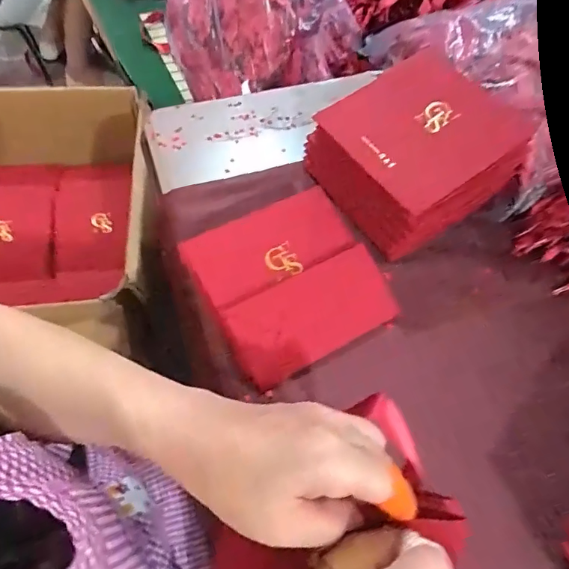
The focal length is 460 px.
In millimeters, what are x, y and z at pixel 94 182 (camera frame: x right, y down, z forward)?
(-305, -164, 741)

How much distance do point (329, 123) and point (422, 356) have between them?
22.7 centimetres

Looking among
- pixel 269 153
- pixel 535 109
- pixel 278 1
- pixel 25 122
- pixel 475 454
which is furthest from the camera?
pixel 25 122

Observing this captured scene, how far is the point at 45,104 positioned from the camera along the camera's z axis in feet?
2.378

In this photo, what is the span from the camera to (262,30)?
669 millimetres

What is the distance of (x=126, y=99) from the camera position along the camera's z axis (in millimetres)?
717

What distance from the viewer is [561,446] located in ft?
1.143

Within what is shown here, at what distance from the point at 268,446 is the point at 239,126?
0.396 meters

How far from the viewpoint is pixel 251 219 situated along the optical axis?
1.350ft

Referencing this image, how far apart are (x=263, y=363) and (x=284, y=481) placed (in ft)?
0.489

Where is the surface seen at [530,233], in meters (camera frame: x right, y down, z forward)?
(0.242, -0.050, 0.453)

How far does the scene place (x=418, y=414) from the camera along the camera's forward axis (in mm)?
372

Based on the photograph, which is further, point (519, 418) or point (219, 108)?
point (219, 108)

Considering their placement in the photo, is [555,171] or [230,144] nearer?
[555,171]

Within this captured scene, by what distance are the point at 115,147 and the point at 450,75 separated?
57.3 cm

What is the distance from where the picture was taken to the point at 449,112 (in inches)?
16.33

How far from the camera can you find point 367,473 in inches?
8.83

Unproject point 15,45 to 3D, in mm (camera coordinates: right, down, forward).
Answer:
(-890, -791, 1522)

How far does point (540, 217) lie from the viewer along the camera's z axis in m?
0.449

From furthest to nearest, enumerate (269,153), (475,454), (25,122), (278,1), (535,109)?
1. (25,122)
2. (278,1)
3. (269,153)
4. (535,109)
5. (475,454)

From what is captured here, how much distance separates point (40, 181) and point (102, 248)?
161 millimetres

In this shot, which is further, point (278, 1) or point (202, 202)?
point (278, 1)

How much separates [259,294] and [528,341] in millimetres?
236
